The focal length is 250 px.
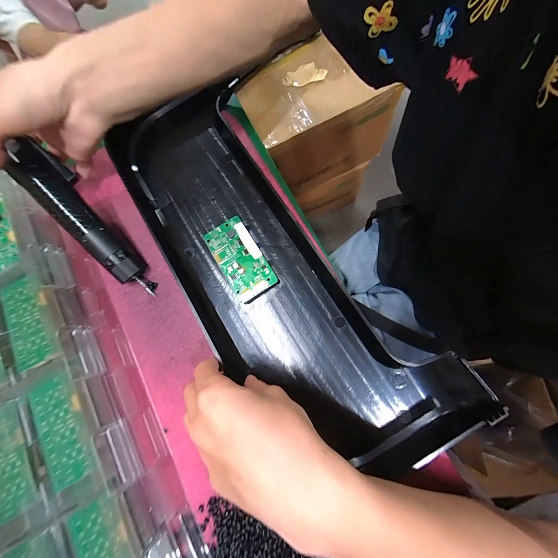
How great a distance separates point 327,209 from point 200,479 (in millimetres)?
990

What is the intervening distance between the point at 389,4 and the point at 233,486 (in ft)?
1.258

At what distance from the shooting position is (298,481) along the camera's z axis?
13.6cm

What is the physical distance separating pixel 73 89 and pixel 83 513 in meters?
0.353

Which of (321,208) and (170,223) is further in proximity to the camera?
(321,208)

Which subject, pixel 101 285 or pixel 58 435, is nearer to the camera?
pixel 58 435

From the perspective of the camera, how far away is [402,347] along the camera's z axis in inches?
15.87

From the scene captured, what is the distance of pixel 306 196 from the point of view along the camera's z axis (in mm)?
883

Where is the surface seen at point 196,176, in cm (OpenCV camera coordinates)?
(-10.4, -13.0, 31.8)

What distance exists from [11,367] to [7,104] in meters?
0.239

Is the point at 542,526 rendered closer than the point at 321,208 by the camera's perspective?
Yes

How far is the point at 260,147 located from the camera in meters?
0.331

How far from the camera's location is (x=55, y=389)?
24.4 centimetres

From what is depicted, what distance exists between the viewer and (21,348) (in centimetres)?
25.5

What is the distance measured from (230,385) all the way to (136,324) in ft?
0.580

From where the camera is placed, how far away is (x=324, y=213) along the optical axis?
3.559 ft

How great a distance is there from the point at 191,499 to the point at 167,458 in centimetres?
4.6

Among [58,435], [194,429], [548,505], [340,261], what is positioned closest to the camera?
[194,429]

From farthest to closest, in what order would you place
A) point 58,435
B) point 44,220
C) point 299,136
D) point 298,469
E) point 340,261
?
point 299,136, point 340,261, point 44,220, point 58,435, point 298,469

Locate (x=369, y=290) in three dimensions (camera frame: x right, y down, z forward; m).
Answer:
(0.168, 0.021, 0.468)

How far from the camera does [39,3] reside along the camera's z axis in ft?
2.256

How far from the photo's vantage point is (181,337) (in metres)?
0.286

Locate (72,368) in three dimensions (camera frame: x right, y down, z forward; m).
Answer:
(-0.207, 0.090, 0.253)
